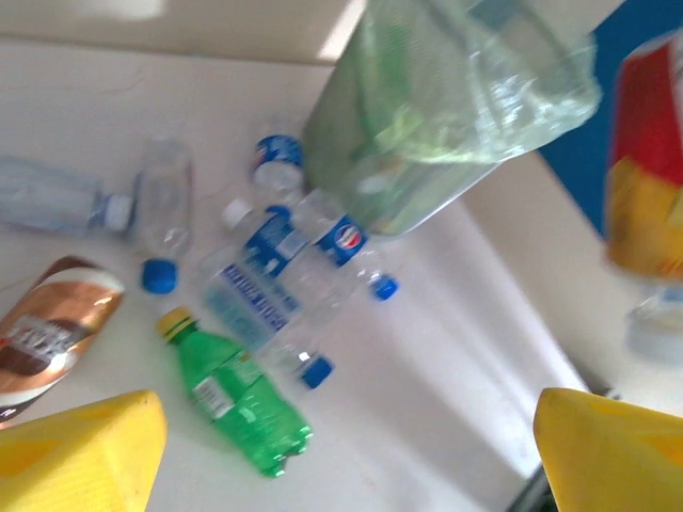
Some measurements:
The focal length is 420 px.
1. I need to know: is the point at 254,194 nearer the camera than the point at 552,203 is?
yes
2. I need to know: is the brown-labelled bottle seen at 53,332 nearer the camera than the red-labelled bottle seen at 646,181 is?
no
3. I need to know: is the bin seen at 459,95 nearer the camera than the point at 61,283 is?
no
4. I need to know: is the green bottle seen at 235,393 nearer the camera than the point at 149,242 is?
yes
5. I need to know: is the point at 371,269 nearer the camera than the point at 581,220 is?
yes
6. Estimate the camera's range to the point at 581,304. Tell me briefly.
Estimated at 0.714 meters.
